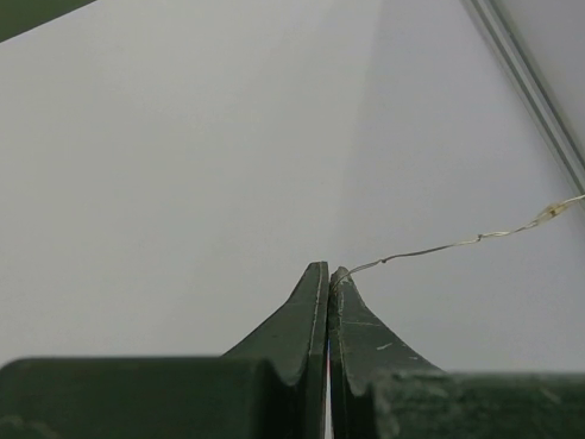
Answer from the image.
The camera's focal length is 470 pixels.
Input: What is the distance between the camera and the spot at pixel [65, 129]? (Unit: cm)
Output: 49.9 cm
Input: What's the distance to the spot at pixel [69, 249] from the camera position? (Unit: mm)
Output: 493 mm
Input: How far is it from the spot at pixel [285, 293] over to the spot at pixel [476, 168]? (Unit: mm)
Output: 330 mm
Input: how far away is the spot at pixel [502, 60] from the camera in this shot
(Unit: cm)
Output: 67.9 cm
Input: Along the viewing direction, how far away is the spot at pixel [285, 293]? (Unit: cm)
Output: 55.9 cm
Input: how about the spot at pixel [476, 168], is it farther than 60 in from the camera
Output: No
